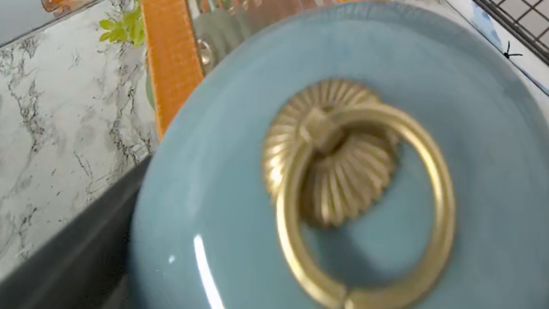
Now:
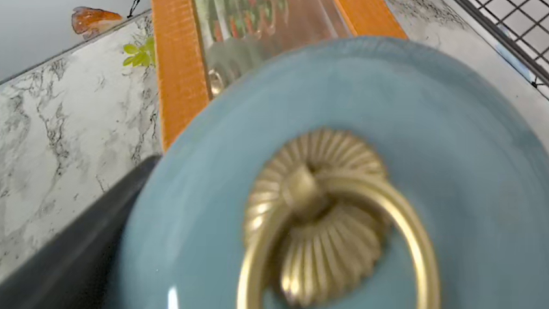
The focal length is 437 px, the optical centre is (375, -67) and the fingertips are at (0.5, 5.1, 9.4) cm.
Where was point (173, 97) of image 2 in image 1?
[165, 64]
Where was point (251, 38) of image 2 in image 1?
[238, 9]
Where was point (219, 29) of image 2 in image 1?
[205, 1]
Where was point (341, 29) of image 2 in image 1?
out of view
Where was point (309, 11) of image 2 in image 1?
out of view
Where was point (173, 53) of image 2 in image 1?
[161, 22]
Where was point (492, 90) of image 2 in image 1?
[482, 44]
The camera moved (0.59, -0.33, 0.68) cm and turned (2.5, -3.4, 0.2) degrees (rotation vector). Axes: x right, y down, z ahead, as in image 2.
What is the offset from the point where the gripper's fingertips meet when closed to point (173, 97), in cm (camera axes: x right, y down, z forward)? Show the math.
Match in image 1: (165, 64)
Lens distortion: small
Without the rotation = (165, 64) rotated by (-2.5, 3.4, -0.2) degrees = (194, 82)
Disparity in x = 194 - 173 = 21 px
Pixels from centre = 194 - 375 = -181 px
Depth = (focal length * move right - pixels from centre * move ahead) / disparity = (437 * 0.59 - (-181) * 0.68) / 21 = (257.83 - (-123.08)) / 21 = 380.91 / 21 = 18.1 cm
Right of the camera: about -8.4 cm
Down from the camera: about 6.4 cm
From the fingertips = (right, down, depth) - fingertips = (-8.4, 6.4, 18.1) - (0.5, 5.1, 9.4) = (-8.9, 1.3, 8.7) cm
Between the fingers? no
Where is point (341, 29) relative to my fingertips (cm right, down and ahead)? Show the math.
Match in image 1: out of view, so can't triangulate
Depth: about 20.5 cm
Right of the camera: about -1.6 cm
Down from the camera: about 4.2 cm
From the fingertips = (right, down, depth) - fingertips = (-1.6, 4.2, 20.5) - (0.5, 5.1, 9.4) = (-2.1, -0.9, 11.1) cm
Between the fingers? no
